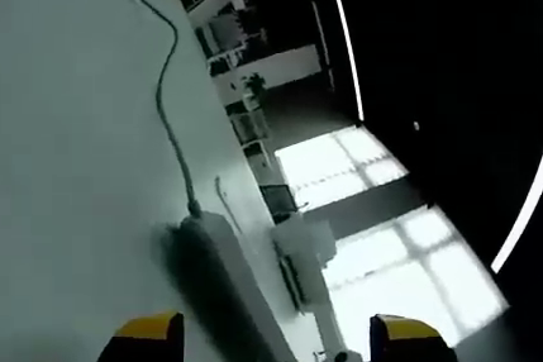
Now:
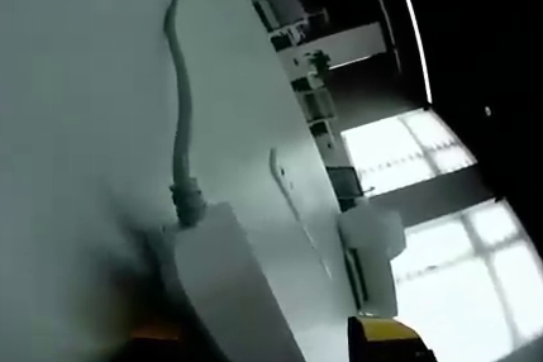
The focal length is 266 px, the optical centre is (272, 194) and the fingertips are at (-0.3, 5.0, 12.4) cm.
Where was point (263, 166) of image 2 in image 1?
[212, 189]
